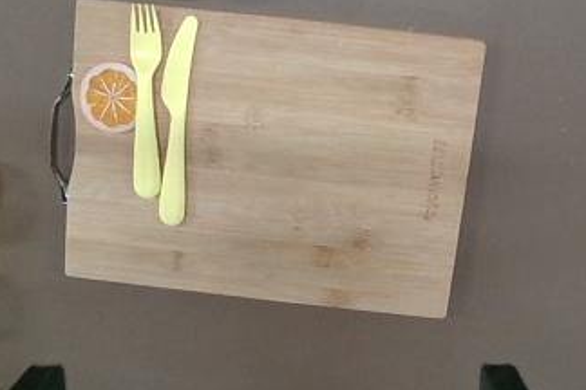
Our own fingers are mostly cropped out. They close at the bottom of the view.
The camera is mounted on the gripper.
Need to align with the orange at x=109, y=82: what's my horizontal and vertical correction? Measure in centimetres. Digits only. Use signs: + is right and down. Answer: (-15.9, -5.4)
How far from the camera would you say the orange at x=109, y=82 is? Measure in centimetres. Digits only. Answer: 56.6
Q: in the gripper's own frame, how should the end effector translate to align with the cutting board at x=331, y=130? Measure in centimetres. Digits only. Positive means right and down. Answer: (2.0, -1.5)
